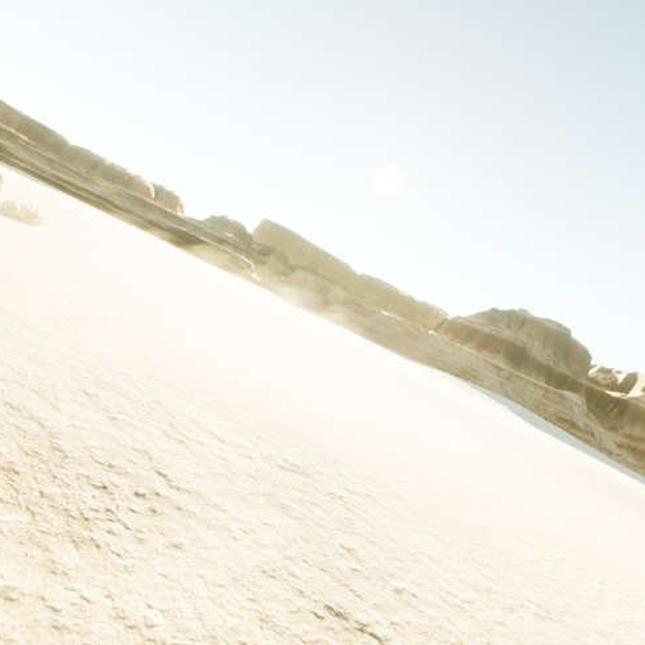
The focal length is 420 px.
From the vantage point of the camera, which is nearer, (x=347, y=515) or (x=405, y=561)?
(x=405, y=561)

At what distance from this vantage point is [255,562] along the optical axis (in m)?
3.69

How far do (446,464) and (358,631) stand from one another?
26.9 ft

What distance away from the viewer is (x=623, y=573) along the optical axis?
886cm

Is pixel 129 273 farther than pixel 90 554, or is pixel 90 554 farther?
pixel 129 273

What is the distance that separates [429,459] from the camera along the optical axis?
10.7 m

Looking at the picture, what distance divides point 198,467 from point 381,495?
10.5ft

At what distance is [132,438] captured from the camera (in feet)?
15.7

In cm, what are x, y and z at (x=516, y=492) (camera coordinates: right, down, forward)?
(542, 478, 1173)

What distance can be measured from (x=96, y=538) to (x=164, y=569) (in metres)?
0.55

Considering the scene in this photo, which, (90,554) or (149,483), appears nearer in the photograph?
(90,554)

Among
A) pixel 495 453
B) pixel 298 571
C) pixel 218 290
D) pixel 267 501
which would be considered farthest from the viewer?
pixel 218 290

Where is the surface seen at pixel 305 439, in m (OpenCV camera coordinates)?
(-0.31, 2.14, 7.60)

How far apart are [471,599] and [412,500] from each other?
2317mm

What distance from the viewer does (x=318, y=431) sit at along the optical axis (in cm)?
847

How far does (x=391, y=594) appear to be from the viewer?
13.7 feet

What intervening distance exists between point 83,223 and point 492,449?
3501 cm

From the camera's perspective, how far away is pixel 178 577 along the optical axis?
3.13m

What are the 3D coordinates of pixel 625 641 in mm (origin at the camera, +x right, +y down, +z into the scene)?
(4102, 4326, 5651)

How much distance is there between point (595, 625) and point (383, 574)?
142 inches

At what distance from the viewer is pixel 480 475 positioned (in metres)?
11.7

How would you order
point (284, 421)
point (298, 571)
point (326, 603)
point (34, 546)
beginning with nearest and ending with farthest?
point (34, 546) < point (326, 603) < point (298, 571) < point (284, 421)

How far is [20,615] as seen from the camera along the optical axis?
91.8 inches
